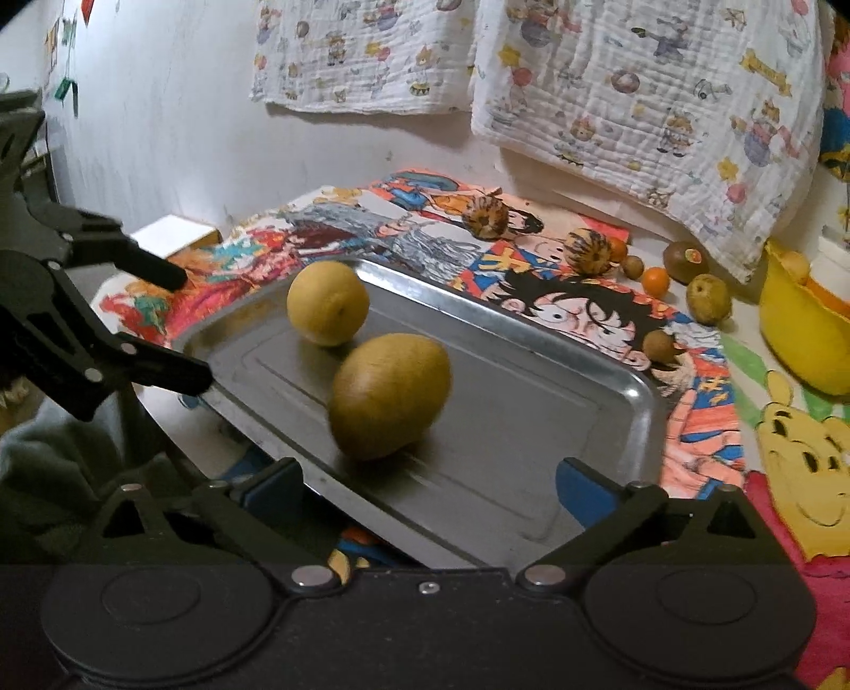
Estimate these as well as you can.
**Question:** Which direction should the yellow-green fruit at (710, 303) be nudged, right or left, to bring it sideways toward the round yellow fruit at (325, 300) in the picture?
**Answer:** left

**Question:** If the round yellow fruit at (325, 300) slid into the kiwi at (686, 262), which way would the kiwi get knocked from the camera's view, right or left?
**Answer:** right

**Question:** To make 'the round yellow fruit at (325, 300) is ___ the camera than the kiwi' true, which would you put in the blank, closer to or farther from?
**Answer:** closer to

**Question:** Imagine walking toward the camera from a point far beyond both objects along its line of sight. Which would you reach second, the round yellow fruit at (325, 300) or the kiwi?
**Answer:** the round yellow fruit

